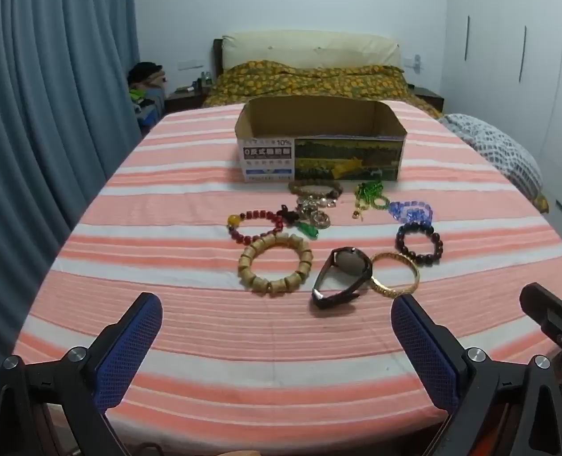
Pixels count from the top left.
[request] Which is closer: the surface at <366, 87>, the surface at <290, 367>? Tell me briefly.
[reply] Closer: the surface at <290, 367>
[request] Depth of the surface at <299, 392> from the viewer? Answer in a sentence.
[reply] I'd say 8.2 inches.
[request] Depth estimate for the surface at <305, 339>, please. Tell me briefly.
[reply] Approximately 9.8 inches.
